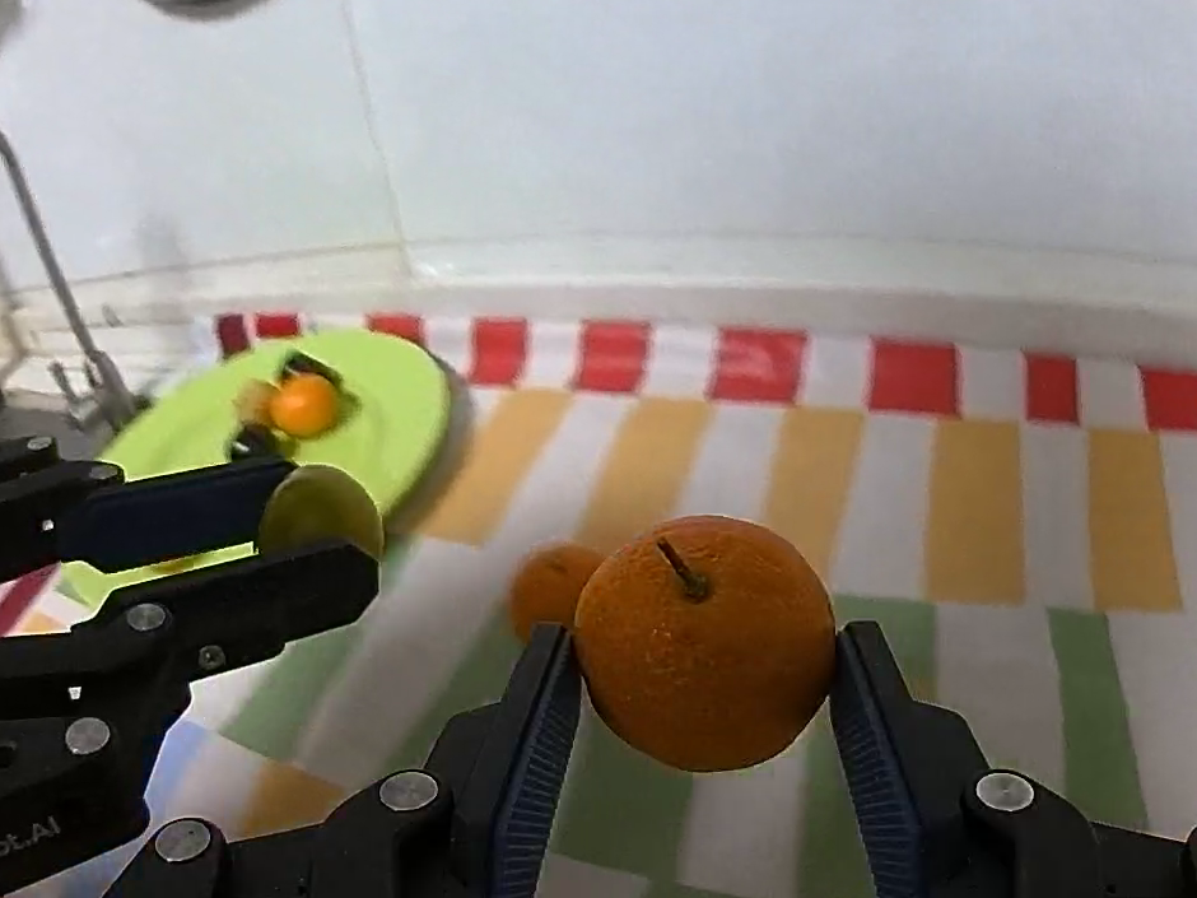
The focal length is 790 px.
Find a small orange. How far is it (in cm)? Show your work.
Position in the image: (554, 585)
Endpoints: (522, 639), (571, 543)
Span in pixels = sqrt((571 - 522)^2 + (639 - 543)^2) = 108 px
True span ≈ 3.6 cm
Distance = focal length * true span / span in pixels = 790 * 3.6 / 108 = 26.3 cm
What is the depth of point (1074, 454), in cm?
31.8
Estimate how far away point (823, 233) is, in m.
0.366
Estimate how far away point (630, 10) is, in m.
0.314
